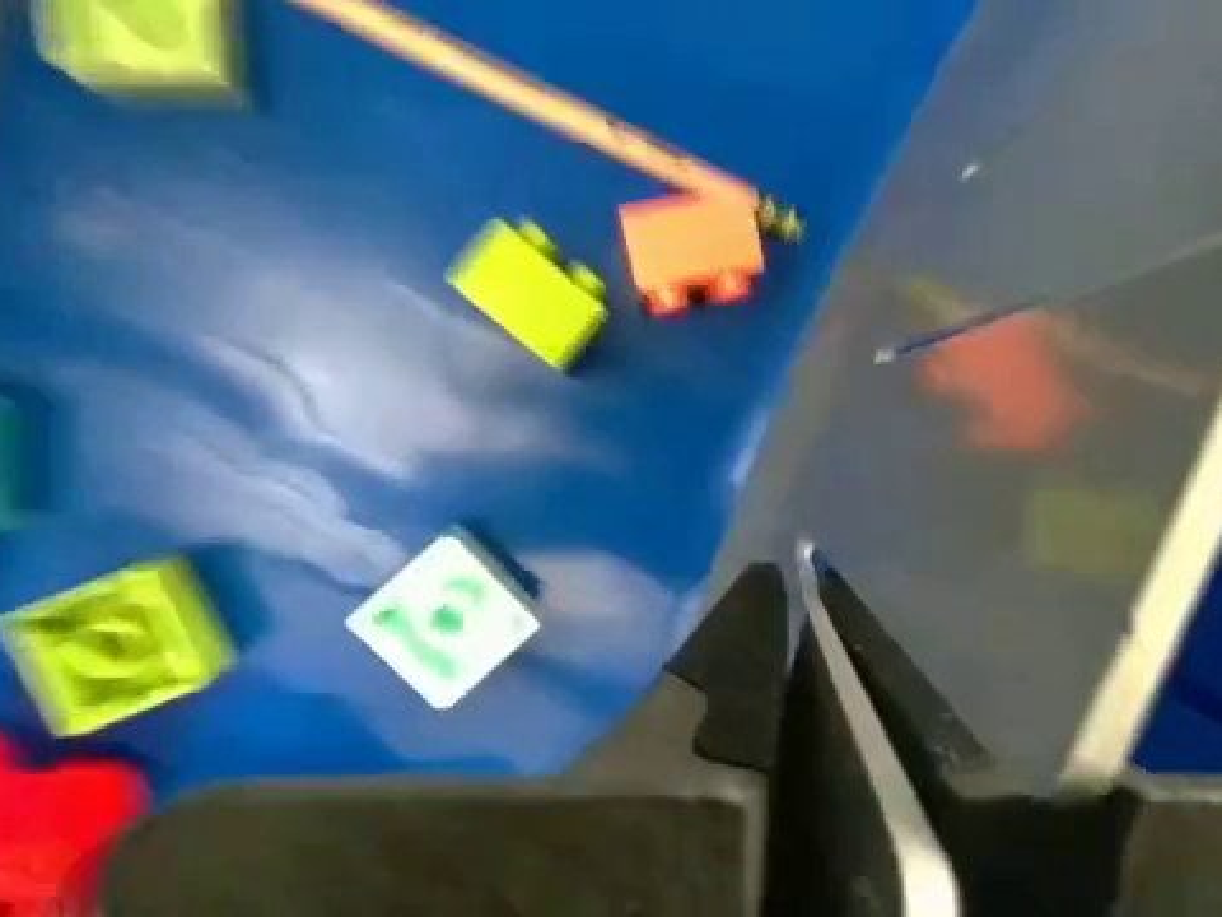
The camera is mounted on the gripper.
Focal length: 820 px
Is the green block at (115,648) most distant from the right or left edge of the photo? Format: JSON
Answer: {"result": "right"}
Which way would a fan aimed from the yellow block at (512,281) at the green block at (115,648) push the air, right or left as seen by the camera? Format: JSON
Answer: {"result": "left"}
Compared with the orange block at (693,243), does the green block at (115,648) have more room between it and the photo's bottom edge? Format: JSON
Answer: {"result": "no"}
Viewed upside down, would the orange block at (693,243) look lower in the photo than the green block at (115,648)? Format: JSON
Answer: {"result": "yes"}
